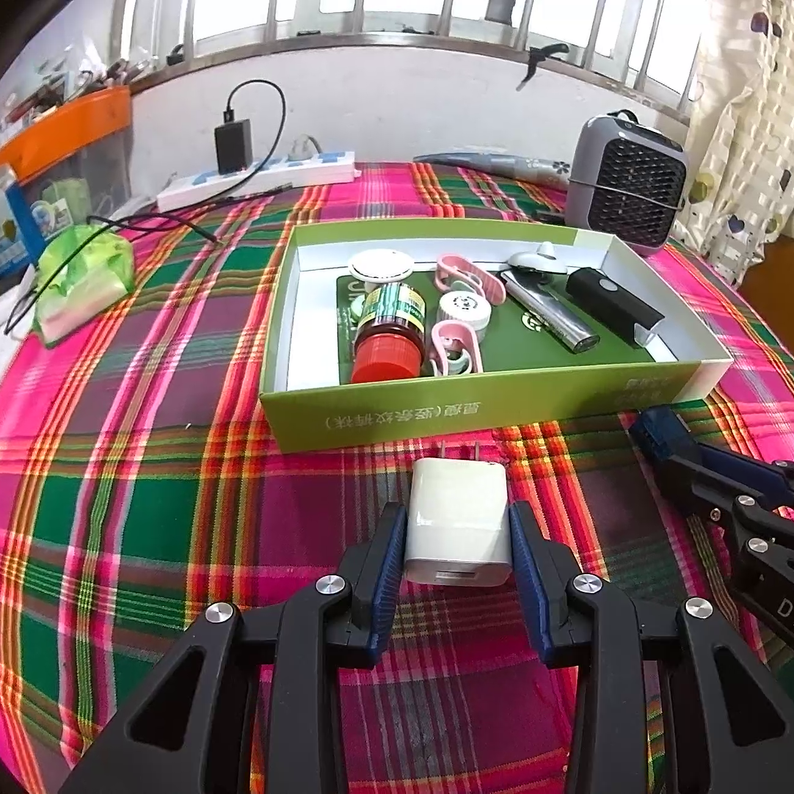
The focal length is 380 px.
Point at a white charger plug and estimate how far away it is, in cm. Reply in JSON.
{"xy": [460, 502], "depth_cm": 11.4}
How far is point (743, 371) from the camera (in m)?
0.231
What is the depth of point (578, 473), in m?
0.155
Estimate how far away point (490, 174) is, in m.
0.441
